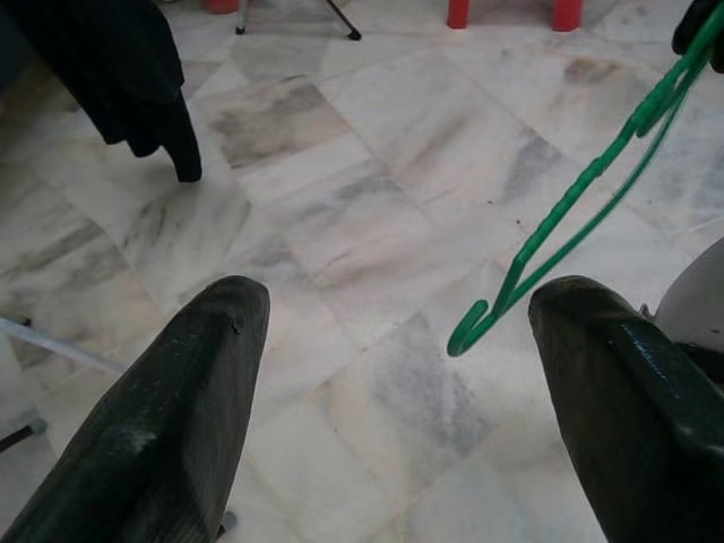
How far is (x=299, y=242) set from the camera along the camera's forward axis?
99.1 cm

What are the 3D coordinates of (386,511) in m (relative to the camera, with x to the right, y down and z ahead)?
(0.028, 0.376, 0.709)

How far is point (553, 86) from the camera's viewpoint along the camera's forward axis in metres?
1.08

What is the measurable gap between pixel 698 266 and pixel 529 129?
805 mm

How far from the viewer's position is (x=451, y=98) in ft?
3.67

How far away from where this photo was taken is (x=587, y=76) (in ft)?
3.53

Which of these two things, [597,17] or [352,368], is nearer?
[352,368]

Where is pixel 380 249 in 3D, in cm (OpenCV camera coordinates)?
(2.6, -4.0, 94.2)

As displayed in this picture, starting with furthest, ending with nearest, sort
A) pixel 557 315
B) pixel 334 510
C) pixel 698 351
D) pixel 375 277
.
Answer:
pixel 375 277, pixel 334 510, pixel 698 351, pixel 557 315

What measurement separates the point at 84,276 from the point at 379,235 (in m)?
0.70

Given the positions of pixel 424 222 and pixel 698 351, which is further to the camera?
pixel 424 222

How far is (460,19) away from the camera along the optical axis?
1236 millimetres

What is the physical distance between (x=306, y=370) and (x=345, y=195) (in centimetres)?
40.2

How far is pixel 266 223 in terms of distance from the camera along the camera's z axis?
1036 millimetres

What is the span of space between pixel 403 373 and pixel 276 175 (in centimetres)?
57.4

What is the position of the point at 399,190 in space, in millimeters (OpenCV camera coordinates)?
(69, -171, 1007)

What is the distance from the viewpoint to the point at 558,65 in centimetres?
111.0

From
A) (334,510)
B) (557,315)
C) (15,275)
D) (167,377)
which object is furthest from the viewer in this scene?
(15,275)

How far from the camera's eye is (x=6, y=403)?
0.94m

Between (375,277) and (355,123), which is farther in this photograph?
(355,123)

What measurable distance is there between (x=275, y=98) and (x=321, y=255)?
0.54 metres

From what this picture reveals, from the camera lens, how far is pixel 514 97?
108.4 cm

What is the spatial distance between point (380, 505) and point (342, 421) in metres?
0.15
